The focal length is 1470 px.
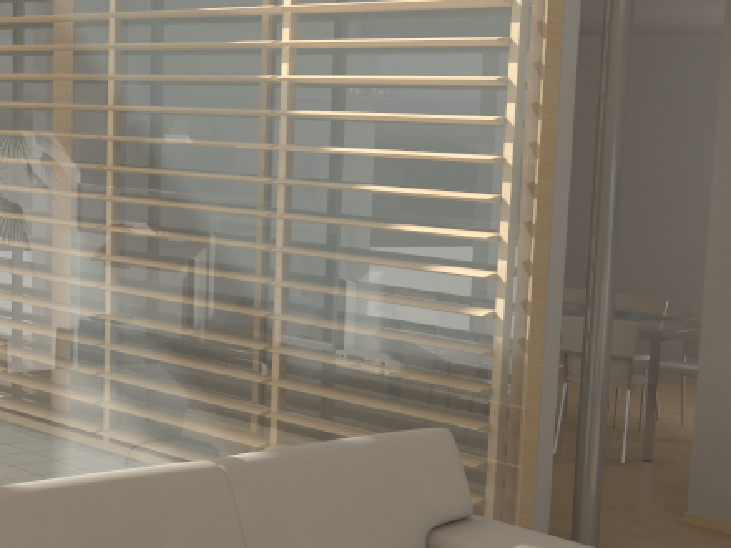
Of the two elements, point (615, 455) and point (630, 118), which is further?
point (630, 118)

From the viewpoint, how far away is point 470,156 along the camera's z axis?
18.3 feet

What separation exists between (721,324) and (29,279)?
11.6ft

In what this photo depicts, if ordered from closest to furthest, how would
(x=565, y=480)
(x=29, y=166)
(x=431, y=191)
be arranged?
(x=29, y=166) < (x=431, y=191) < (x=565, y=480)

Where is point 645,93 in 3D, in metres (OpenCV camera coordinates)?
(2.22, -1.43, 11.66)

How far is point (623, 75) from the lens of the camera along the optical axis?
19.9ft

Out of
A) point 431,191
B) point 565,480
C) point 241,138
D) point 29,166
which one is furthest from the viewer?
point 565,480

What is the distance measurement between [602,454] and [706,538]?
2.60 ft

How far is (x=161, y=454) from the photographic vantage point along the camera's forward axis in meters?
4.73

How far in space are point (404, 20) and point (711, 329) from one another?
2388 millimetres

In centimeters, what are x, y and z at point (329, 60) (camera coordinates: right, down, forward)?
(-11, -71, 506)

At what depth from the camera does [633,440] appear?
29.2 feet

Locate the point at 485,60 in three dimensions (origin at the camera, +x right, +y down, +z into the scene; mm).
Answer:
(455, -798, 5581)

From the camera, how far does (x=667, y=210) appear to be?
37.8ft

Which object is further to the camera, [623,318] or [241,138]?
[623,318]

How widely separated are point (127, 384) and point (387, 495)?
0.94 meters

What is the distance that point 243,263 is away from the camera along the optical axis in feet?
16.0

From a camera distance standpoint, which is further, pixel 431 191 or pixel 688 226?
pixel 688 226

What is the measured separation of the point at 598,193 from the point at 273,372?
71.3 inches

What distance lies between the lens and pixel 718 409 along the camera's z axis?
6.75 meters

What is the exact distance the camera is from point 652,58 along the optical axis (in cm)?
1161

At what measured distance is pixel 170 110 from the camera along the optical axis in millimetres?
4647

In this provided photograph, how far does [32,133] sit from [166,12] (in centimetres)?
59
